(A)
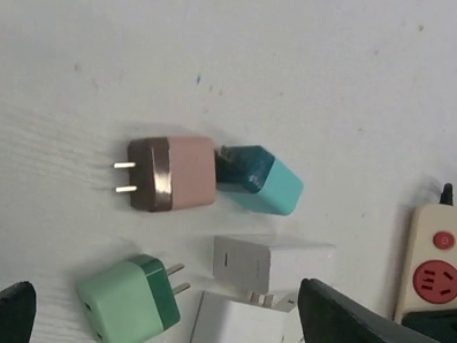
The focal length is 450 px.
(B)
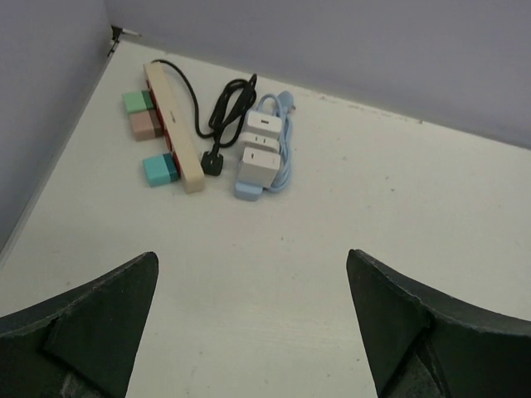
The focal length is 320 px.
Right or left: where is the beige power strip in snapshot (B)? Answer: left
